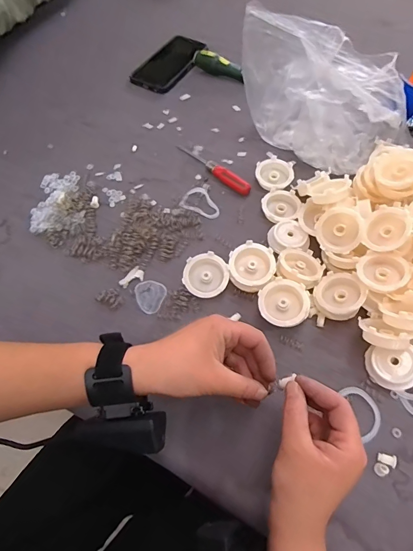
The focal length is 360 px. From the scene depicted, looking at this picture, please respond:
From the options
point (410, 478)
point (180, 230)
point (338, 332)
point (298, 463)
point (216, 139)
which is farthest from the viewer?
point (216, 139)

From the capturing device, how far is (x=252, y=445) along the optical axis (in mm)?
362

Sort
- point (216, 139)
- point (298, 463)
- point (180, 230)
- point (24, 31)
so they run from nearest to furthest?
1. point (298, 463)
2. point (180, 230)
3. point (216, 139)
4. point (24, 31)

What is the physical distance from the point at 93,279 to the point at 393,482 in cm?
38.6

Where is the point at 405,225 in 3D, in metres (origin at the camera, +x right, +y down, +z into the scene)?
(0.222, -0.056, 0.403)

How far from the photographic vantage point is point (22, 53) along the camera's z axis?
2.256 ft

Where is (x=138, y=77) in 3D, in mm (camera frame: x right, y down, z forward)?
(-121, -352, 642)

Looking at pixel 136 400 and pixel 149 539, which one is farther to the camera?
pixel 149 539

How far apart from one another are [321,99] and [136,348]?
413 millimetres

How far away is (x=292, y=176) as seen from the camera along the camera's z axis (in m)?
0.526

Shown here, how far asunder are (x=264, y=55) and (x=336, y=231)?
0.273 m

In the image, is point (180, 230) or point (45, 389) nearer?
point (45, 389)

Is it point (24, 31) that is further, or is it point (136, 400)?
point (24, 31)

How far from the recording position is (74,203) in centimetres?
49.9

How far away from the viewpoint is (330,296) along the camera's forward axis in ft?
1.397

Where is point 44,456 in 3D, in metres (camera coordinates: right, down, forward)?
(-0.227, 0.254, 0.507)

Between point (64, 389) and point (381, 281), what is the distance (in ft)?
1.133

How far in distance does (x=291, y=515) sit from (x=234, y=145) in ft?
1.628

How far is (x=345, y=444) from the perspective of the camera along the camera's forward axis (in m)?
0.269

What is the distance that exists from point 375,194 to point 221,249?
20.6 centimetres

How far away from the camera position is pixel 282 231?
472mm

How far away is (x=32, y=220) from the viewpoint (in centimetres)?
49.0

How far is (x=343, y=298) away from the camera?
0.417 meters
